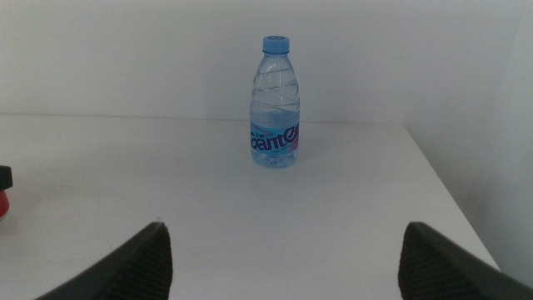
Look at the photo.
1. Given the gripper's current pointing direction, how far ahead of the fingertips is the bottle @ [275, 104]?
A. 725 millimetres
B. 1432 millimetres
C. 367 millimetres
C
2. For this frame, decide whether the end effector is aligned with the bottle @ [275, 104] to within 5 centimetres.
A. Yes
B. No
A
